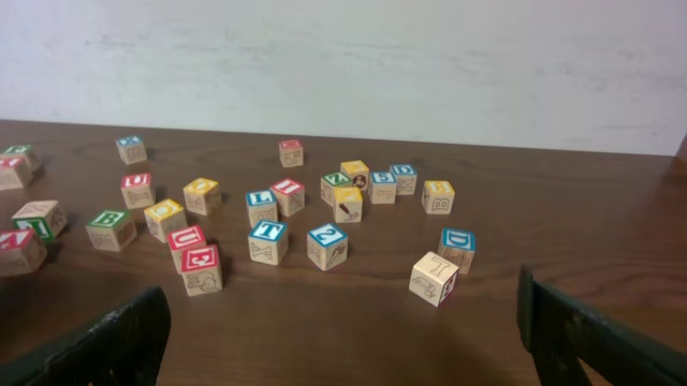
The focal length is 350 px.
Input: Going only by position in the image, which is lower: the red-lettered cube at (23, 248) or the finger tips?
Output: The finger tips.
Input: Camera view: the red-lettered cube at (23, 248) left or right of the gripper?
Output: Left.
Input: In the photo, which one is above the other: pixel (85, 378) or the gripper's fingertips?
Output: The gripper's fingertips.
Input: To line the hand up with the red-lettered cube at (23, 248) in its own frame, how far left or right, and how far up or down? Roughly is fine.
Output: 11 inches to the left; 4 inches down.
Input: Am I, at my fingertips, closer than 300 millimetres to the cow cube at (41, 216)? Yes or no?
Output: No.
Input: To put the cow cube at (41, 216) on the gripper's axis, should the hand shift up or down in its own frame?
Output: Down.
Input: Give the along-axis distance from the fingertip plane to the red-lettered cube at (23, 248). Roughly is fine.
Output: 7 inches.
